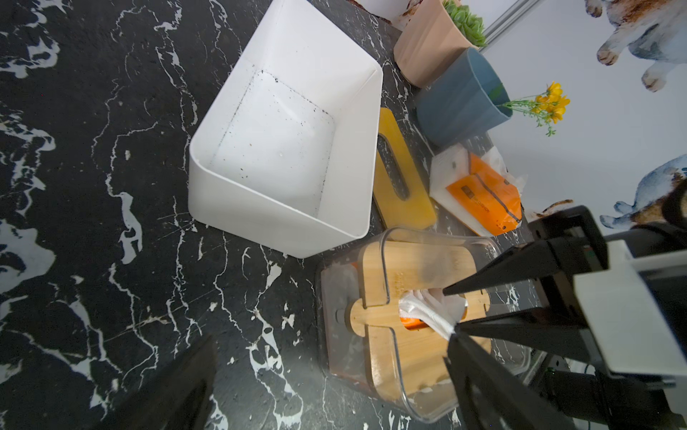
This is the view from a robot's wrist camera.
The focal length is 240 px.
After rotating the image 180 degrees, would the yellow slotted lid near [402, 178] be shown higher than the slotted bamboo lid near [378, 268]? -> no
If I slice the image with a vertical cut through the gripper, which piece, left or right, would not contain the yellow slotted lid near [402, 178]? -> left
If a point cloud filter discards everything beyond a cutoff distance, which of the yellow slotted lid near [402, 178] or the slotted bamboo lid near [378, 268] could survive while the other is cut? -> the slotted bamboo lid
If the slotted bamboo lid near [378, 268] were moved to exactly where the yellow slotted lid near [402, 178] is, would it look bigger in the photo? -> no
